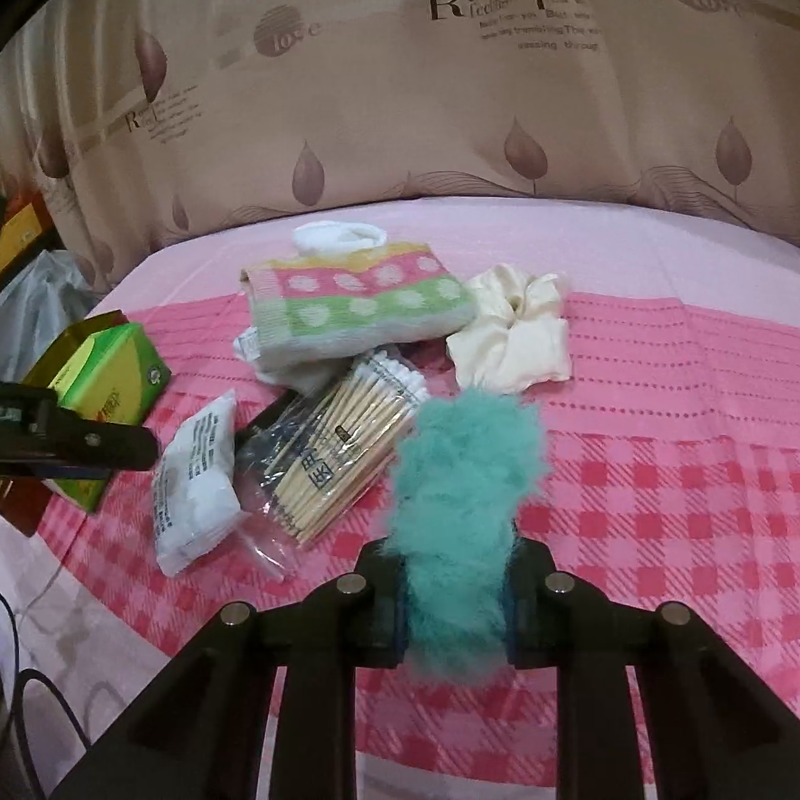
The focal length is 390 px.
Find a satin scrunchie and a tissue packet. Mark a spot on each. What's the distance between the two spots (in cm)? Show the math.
Satin scrunchie: pixel (514, 341), depth ≈ 19.2 cm
Tissue packet: pixel (197, 480), depth ≈ 14.8 cm
Gap in the image plane ≈ 16.3 cm
Depth gap = 19.2 - 14.8 = 4.4 cm
Total distance = √(gap in the image plane² + depth gap²) = √(16.3² + 4.4²) = 16.9 cm
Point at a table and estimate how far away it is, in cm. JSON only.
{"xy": [740, 486], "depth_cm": 15.0}
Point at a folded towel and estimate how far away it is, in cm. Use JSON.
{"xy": [357, 304], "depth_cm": 18.0}
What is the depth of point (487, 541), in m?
0.095
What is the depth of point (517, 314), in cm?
21.8
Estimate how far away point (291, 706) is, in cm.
4.4
